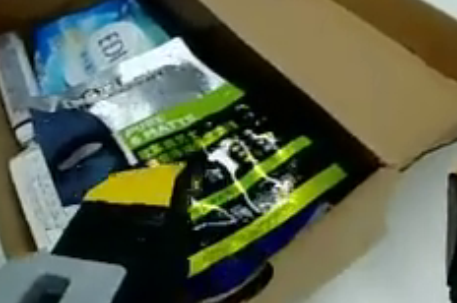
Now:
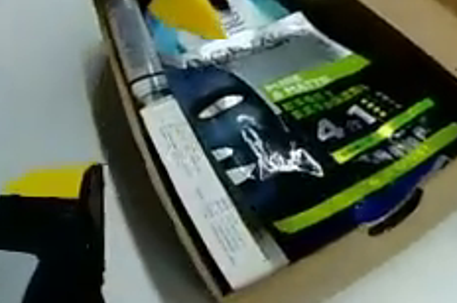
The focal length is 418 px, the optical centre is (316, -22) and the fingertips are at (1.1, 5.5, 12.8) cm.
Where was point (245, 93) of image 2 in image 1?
[104, 140]
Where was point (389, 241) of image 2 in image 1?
out of view
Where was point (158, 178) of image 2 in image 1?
[21, 240]
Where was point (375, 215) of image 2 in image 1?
[224, 287]
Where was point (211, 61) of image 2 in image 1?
[80, 103]
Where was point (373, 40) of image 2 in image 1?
[249, 67]
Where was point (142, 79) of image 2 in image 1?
[22, 125]
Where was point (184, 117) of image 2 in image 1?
[47, 168]
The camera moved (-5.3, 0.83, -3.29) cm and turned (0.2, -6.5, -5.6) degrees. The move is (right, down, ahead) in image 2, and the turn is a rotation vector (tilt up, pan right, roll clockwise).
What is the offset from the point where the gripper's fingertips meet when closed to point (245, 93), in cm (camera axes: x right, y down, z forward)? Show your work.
Same point in image 1: (104, 140)
Lens distortion: too large to triangulate
Estimated depth ~ 22.0 cm
Right of the camera ~ -3.9 cm
Down from the camera ~ 6.3 cm
From the fingertips = (right, down, depth) - fingertips = (-3.9, 6.3, 22.0) - (1.1, 5.5, 12.8) = (-5.0, 0.8, 9.2) cm
Between the fingers? no
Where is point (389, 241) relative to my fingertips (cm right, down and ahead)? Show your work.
Same point in image 1: out of view, so can't triangulate
Estimated depth ~ 16.0 cm
Right of the camera ~ 3.3 cm
Down from the camera ~ 11.9 cm
From the fingertips = (right, down, depth) - fingertips = (3.3, 11.9, 16.0) - (1.1, 5.5, 12.8) = (2.2, 6.4, 3.2) cm
Between the fingers? no
